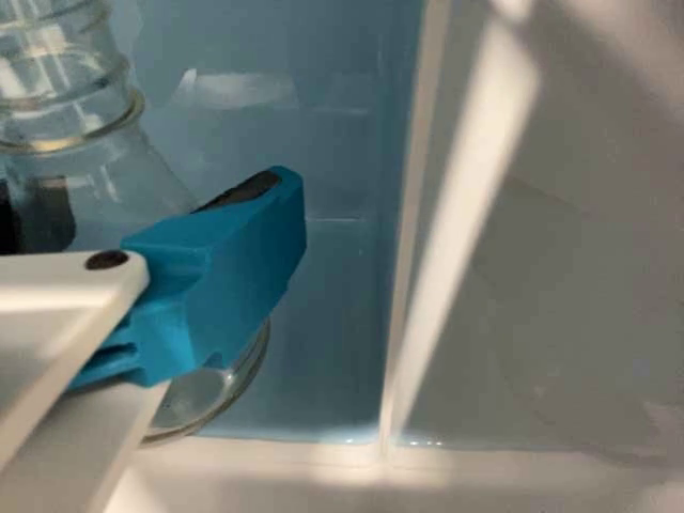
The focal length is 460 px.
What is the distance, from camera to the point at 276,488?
0.16m

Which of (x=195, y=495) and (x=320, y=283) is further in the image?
(x=320, y=283)

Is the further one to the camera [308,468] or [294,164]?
[294,164]

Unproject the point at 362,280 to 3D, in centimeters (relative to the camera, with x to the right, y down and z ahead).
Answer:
(1.2, 1.1, 21.9)

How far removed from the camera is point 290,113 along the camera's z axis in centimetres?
21.2

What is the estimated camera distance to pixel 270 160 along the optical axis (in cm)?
23.0

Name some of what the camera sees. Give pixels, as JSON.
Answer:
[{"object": "Erlenmeyer flask", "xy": [75, 119]}]

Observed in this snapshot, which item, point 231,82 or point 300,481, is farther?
point 231,82

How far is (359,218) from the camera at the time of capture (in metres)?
0.25

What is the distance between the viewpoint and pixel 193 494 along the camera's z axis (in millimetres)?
158

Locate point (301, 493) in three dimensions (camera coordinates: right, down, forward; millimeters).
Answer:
(-12, 80, 158)

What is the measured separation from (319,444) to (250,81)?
152mm

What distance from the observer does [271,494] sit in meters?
0.16

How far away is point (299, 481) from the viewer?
0.527ft

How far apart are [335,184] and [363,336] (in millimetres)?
81

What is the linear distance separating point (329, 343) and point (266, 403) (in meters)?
0.04

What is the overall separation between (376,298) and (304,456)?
0.245ft

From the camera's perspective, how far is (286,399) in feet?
0.59
